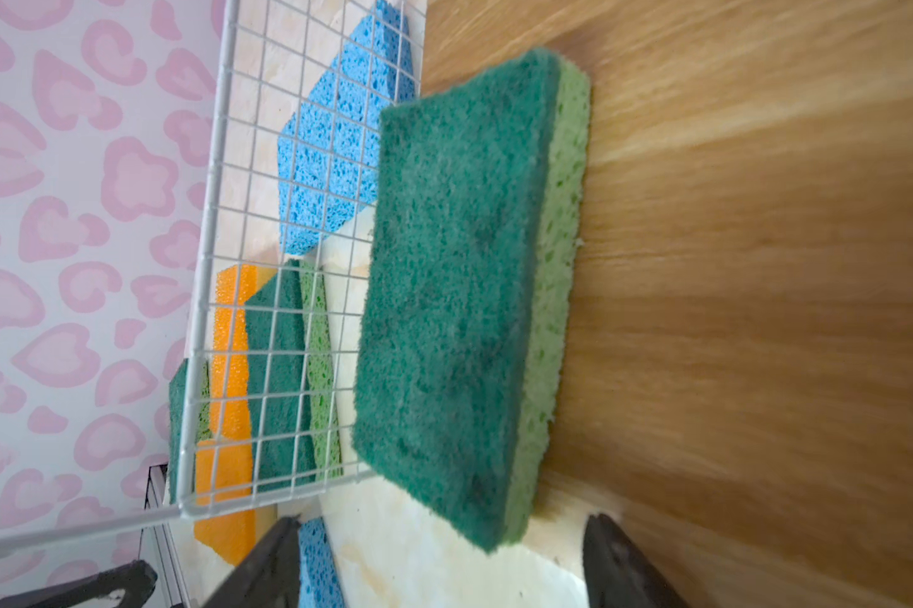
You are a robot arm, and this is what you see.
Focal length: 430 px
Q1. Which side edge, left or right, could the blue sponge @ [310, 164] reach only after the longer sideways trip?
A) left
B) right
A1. B

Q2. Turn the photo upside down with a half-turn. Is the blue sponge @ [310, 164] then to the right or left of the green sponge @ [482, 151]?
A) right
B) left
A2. A

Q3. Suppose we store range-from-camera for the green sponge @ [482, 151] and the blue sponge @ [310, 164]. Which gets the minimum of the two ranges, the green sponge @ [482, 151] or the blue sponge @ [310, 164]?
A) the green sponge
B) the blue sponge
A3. A

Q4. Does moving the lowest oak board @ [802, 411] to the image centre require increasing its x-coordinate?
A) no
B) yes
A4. A

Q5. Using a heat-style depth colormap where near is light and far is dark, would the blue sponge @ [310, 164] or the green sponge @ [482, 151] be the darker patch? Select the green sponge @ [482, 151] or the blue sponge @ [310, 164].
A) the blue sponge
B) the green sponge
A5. A

